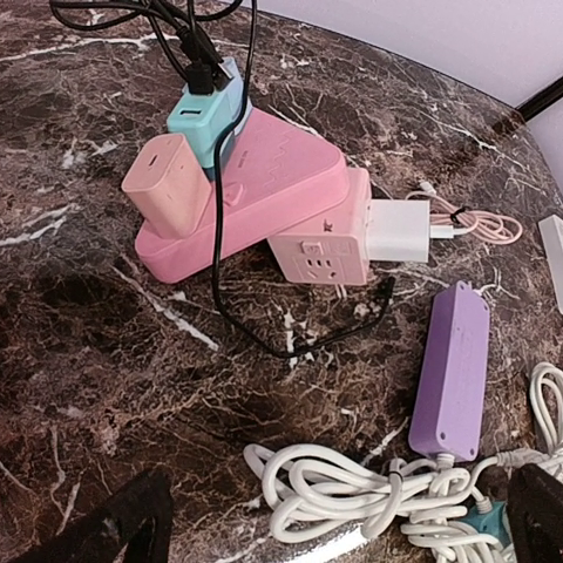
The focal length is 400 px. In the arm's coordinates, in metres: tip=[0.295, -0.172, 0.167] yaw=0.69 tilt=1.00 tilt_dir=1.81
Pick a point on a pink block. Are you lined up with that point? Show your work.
Pink block: pixel (324, 249)
Where the gripper would land if lowered straight down: (195, 472)
Error right in the image ~ 0.053 m
Error up in the image ~ 0.136 m
Image right, in the arm's axes = (cos(yaw), sin(yaw)) = (cos(0.69), sin(0.69)) = (0.771, 0.637)
Image up, in the arm's axes = (-sin(yaw), cos(yaw)) = (-0.637, 0.771)
Move = error right * image right + error up * image up = 0.053 * (0.771, 0.637) + 0.136 * (-0.637, 0.771) = (-0.046, 0.139) m
Target = tip + move = (0.295, -0.172) + (-0.046, 0.139) = (0.249, -0.033) m
Length of the move = sqrt((-0.046)**2 + 0.139**2) = 0.146 m
Lined up (within 0.02 m)? 0.146 >= 0.02, so no
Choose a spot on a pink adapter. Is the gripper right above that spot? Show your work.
Pink adapter: pixel (284, 175)
Where the gripper would land if lowered straight down: (195, 472)
Error right in the image ~ 0.012 m
Error up in the image ~ 0.162 m
Image right, in the arm's axes = (cos(yaw), sin(yaw)) = (cos(0.69), sin(0.69)) = (0.771, 0.637)
Image up, in the arm's axes = (-sin(yaw), cos(yaw)) = (-0.637, 0.771)
Move = error right * image right + error up * image up = 0.012 * (0.771, 0.637) + 0.162 * (-0.637, 0.771) = (-0.094, 0.133) m
Target = tip + move = (0.295, -0.172) + (-0.094, 0.133) = (0.201, -0.039) m
Length of the move = sqrt((-0.094)**2 + 0.133**2) = 0.163 m
Lined up (within 0.02 m)? 0.163 >= 0.02, so no
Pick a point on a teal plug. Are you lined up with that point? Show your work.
Teal plug: pixel (488, 522)
Where the gripper would land if lowered straight down: (195, 472)
Error right in the image ~ 0.225 m
Error up in the image ~ -0.051 m
Image right, in the arm's axes = (cos(yaw), sin(yaw)) = (cos(0.69), sin(0.69)) = (0.771, 0.637)
Image up, in the arm's axes = (-sin(yaw), cos(yaw)) = (-0.637, 0.771)
Move = error right * image right + error up * image up = 0.225 * (0.771, 0.637) + (-0.051) * (-0.637, 0.771) = (0.206, 0.104) m
Target = tip + move = (0.295, -0.172) + (0.206, 0.104) = (0.501, -0.068) m
Length of the move = sqrt(0.206**2 + 0.104**2) = 0.231 m
Lined up (within 0.02 m)? 0.231 >= 0.02, so no
